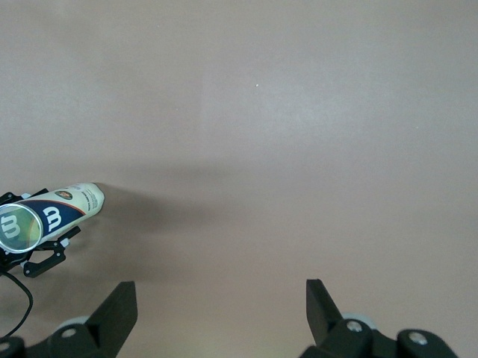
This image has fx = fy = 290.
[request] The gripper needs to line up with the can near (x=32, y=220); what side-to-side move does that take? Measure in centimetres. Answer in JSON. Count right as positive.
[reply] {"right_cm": -31.8}
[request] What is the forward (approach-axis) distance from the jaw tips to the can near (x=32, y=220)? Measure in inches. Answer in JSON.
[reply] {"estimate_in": 11.5}
